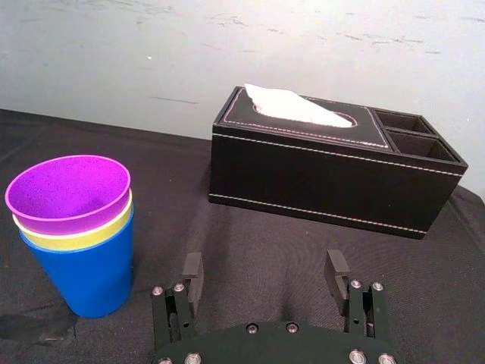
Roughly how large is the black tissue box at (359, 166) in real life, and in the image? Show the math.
Real size ≈ 23.3 cm
Edges: (212, 141), (456, 183)
Size in pixels = √((456 − 212)² + (183 − 141)²) = 248 px
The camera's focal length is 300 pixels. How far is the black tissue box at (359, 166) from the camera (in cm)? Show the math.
Distance = focal length × real size ÷ size in pixels = 300 × 23.3 ÷ 248 = 28.2 cm
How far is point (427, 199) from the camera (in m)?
0.291
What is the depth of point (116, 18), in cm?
61.9
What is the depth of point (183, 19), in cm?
60.1
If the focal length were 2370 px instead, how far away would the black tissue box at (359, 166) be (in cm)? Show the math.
Distance = focal length × real size ÷ size in pixels = 2370 × 23.3 ÷ 248 = 222.7 cm
